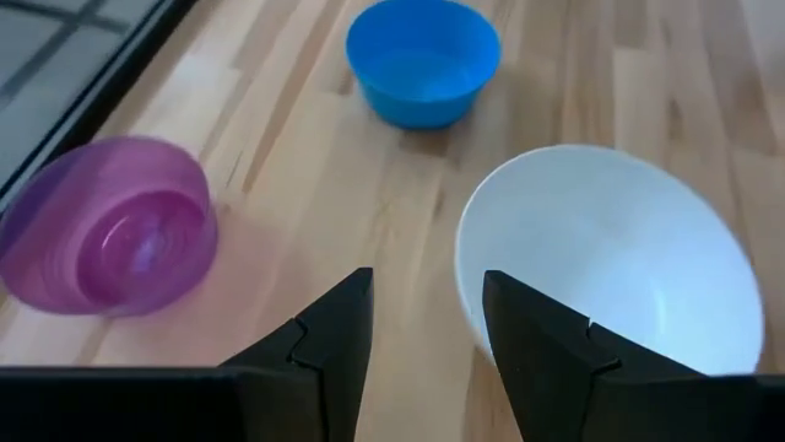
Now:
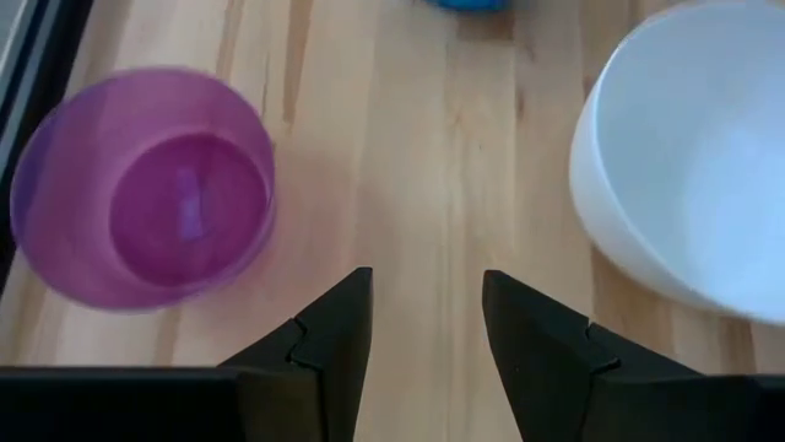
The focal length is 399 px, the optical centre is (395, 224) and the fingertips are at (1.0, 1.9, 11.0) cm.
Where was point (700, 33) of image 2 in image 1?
[567, 169]
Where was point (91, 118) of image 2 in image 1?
[97, 165]
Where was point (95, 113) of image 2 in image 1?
[100, 162]
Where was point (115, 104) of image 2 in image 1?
[114, 158]
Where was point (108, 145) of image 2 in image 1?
[103, 187]
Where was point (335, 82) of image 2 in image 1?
[291, 168]
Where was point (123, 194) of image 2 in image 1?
[100, 226]
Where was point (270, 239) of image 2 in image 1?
[202, 280]
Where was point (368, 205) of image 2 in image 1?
[291, 267]
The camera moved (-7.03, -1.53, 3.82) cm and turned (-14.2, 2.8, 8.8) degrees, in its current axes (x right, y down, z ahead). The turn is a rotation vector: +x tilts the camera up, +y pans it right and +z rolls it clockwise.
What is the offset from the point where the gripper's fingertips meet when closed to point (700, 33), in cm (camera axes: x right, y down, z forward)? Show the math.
In image 1: (567, 169)
Lens distortion: small
Corrected for the turn = (567, 169) rotated by (14.2, -2.8, -8.8) degrees = (538, 38)
Disparity in x = 538 − 700 = -162 px
Pixels from centre = 538 − 395 = 143 px
Depth = (focal length × move right − pixels from centre × move ahead) ÷ disparity = (399 × (-7.03) − 143 × 3.82) ÷ (-162) = (-2804.97 − 546.26) ÷ (-162) = -3351.23 ÷ (-162) = 20.7 cm
Right of the camera ≈ 16.1 cm
Down from the camera ≈ -10.1 cm
Offset = (right, down, depth) − fingertips = (16.1, -10.1, 20.7) − (1.0, 1.9, 11.0) = (15.1, -12.0, 9.7) cm
Is that point where the fingertips would close? no
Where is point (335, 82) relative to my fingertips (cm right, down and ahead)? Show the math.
In image 1: (291, 168)
Lens distortion: small
Corrected for the turn = (291, 168) rotated by (14.2, -2.8, -8.8) degrees = (246, 80)
Disparity in x = 246 − 335 = -89 px
Pixels from centre = 246 − 395 = -149 px
Depth = (focal length × move right − pixels from centre × move ahead) ÷ disparity = (399 × (-7.03) − (-149) × 3.82) ÷ (-89) = (-2804.97 − (-569.18)) ÷ (-89) = -2235.79 ÷ (-89) = 25.1 cm
Right of the camera = (x − centre x) × depth ÷ focal length = (335 − 395) × 25.1 ÷ 399 = -3.8 cm
Down from the camera = (y − centre y) × depth ÷ focal length = (82 − 224) × 25.1 ÷ 399 = -8.9 cm
Offset = (right, down, depth) − fingertips = (-3.8, -8.9, 25.1) − (1.0, 1.9, 11.0) = (-4.8, -10.8, 14.1) cm
Is that point where the fingertips would close? no
